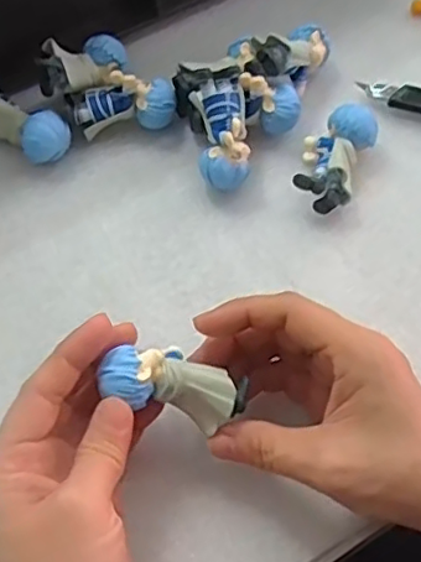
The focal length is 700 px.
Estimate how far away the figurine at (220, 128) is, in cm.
38.6
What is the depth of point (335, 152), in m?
0.371
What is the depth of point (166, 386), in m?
0.286
